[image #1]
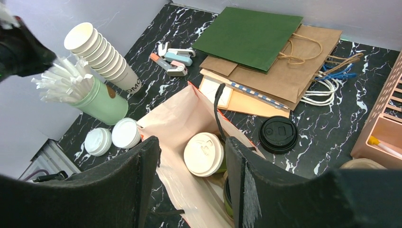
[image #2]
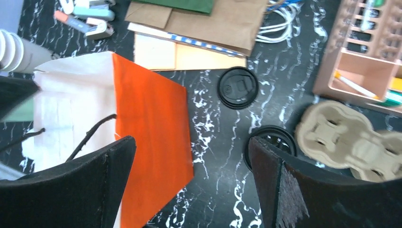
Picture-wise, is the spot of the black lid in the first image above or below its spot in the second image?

Below

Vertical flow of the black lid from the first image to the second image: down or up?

Up

